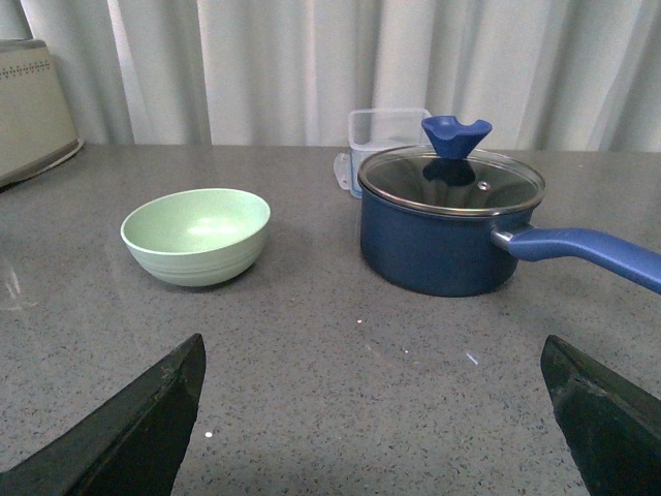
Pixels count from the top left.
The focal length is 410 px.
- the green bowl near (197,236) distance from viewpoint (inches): 17
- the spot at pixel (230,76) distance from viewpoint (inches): 28
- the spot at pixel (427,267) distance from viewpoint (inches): 14
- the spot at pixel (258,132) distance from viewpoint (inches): 30
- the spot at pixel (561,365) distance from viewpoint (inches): 4
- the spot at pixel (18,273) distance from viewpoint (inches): 16
